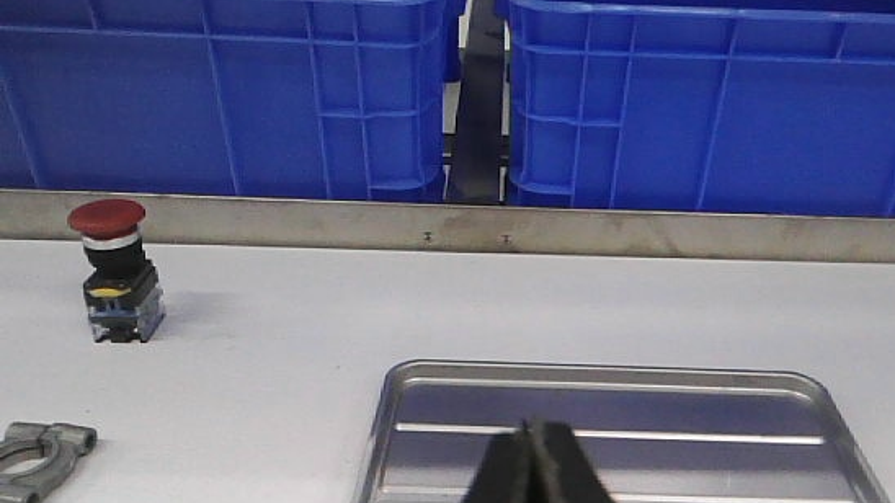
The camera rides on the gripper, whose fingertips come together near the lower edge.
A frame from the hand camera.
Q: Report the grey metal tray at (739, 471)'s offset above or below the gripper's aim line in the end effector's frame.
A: Down: 15.6 cm.
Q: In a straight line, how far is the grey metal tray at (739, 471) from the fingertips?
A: Approx. 29.7 cm.
